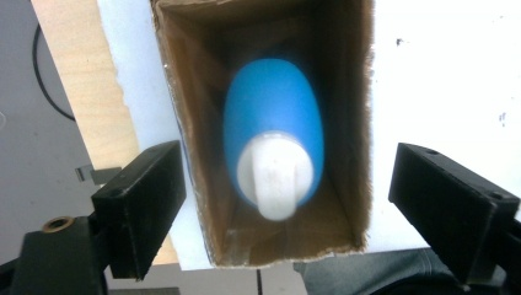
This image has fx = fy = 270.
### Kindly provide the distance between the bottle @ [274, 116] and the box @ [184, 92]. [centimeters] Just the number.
4.9

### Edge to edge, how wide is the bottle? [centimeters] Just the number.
5.1

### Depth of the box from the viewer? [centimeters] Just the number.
13.7

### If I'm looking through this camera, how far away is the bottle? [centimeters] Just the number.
12.5

